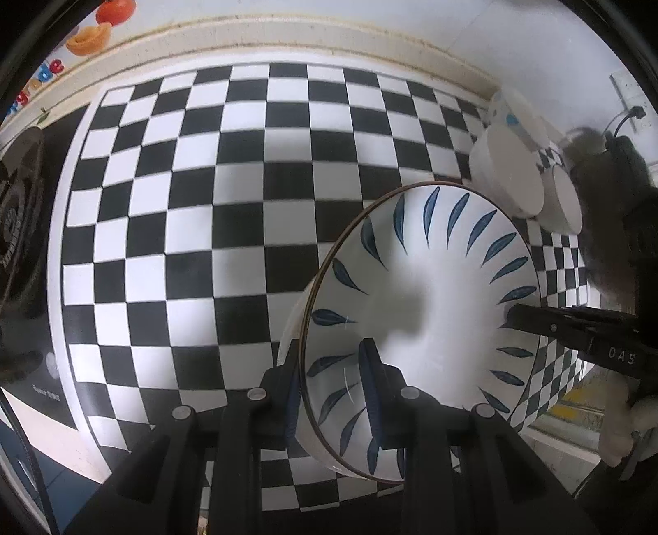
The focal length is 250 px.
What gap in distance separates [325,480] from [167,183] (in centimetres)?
32.0

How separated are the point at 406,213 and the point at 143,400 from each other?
0.258 m

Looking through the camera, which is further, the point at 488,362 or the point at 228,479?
the point at 488,362

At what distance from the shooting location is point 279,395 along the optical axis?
0.251 feet

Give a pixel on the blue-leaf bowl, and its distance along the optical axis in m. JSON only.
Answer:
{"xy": [419, 312], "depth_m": 0.145}

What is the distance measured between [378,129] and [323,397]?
0.830 feet

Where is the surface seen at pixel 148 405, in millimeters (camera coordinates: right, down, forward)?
(-166, 115, 163)

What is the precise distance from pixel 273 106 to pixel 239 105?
35 mm

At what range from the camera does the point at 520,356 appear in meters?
0.140

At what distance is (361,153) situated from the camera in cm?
22.5

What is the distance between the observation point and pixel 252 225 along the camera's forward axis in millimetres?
198

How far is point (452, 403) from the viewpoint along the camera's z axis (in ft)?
0.459

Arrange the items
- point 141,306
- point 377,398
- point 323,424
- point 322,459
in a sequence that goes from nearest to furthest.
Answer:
point 377,398 → point 323,424 → point 322,459 → point 141,306

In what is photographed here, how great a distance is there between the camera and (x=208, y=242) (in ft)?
0.619

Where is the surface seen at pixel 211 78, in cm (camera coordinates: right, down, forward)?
(-13.5, -22.4, 19.3)

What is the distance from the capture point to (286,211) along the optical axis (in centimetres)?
20.5

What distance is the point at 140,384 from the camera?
163 mm

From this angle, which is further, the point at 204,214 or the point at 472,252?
the point at 204,214
